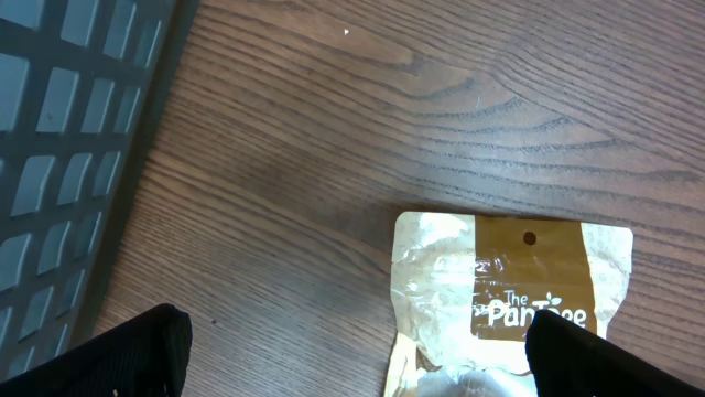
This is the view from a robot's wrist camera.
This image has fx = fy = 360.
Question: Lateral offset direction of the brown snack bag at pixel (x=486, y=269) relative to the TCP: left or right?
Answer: right

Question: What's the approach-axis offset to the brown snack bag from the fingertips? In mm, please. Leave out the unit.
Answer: 82

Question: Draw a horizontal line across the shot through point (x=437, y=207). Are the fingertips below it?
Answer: yes

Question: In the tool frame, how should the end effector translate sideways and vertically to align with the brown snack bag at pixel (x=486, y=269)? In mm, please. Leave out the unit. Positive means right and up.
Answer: [71, -44]

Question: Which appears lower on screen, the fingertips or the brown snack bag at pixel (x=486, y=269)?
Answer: the fingertips

